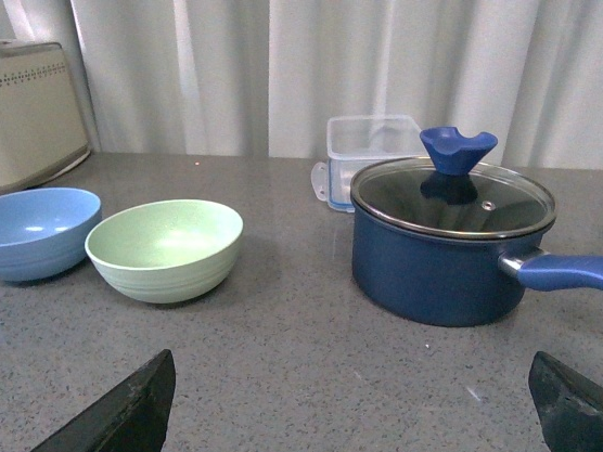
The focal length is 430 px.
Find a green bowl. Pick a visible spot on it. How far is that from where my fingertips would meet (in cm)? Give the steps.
Where the fingertips would meet: at (342, 362), depth ~ 10.0 cm
Green bowl: at (164, 252), depth ~ 44.1 cm
Ahead = object depth - fingertip depth = 44.1 - 10.0 = 34.1 cm
Right of the fingertips ~ -15.5 cm
Down from the fingertips ~ -3.6 cm
Straight-line distance = sqrt(ahead**2 + right**2 + down**2) = sqrt(34.1**2 + (-15.5)**2 + (-3.6)**2) = 37.6 cm
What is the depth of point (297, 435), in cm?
26.8
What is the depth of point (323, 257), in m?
0.463
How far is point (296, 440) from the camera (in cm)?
26.5
